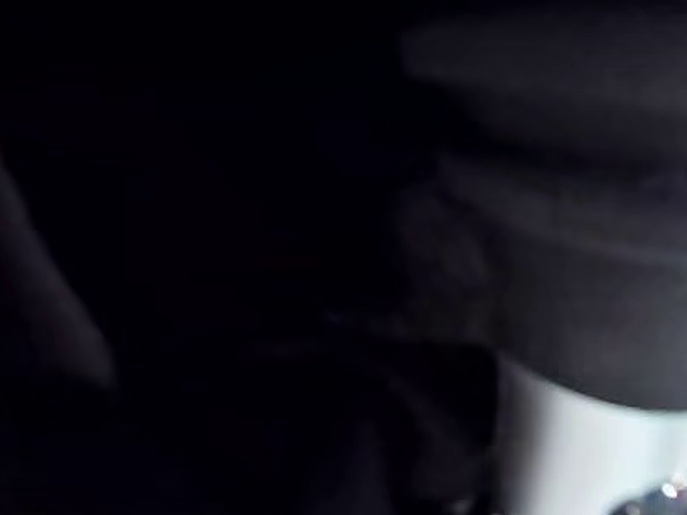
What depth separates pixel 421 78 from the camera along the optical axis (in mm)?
67

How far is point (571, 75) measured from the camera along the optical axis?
52mm

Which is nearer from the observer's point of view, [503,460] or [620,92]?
[620,92]

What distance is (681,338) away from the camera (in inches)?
2.39

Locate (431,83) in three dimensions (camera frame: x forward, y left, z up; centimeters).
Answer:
(6.6, -1.2, 2.3)

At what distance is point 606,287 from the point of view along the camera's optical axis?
0.060m

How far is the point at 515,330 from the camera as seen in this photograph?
0.239 ft

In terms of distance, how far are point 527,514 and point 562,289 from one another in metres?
0.040

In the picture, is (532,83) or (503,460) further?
(503,460)

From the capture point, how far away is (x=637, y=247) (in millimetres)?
55

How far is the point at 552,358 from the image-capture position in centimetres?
7.0

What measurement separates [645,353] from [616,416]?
0.010m

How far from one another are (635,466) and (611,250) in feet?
0.113

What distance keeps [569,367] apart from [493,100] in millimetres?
38

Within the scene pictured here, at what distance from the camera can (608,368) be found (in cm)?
6.6

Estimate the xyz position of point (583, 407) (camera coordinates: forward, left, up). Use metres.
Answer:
(0.068, -0.032, -0.020)

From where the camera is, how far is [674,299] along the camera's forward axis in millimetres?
58

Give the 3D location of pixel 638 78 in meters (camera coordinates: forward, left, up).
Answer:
(0.048, -0.030, 0.018)

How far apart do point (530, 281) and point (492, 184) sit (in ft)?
0.046
